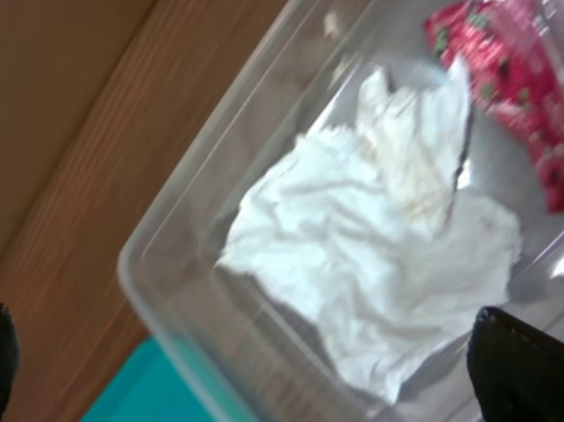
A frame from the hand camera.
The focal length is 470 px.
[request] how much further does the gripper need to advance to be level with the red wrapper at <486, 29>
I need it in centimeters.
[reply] Approx. 20.9 cm
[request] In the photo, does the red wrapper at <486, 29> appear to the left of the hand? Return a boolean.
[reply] False
